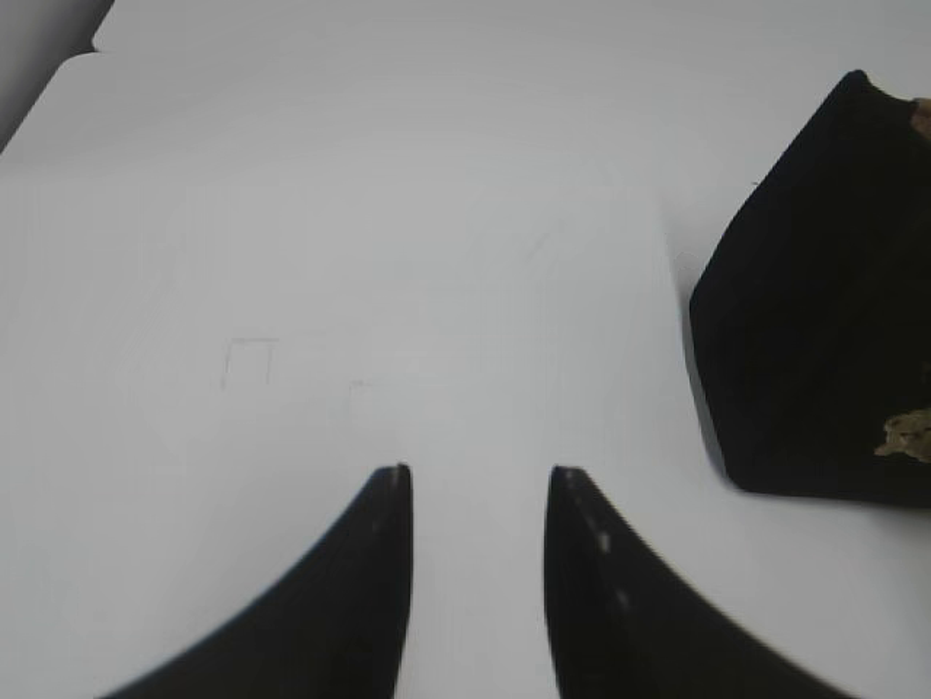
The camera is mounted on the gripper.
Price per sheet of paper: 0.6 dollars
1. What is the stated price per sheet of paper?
0.6 dollars
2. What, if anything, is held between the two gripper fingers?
Nothing.
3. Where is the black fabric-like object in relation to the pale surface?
The black fabric-like object is on the pale surface, at its right side.
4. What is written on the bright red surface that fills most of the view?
The surface is whitish-grey, not red.
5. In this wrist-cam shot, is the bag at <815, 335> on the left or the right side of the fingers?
right
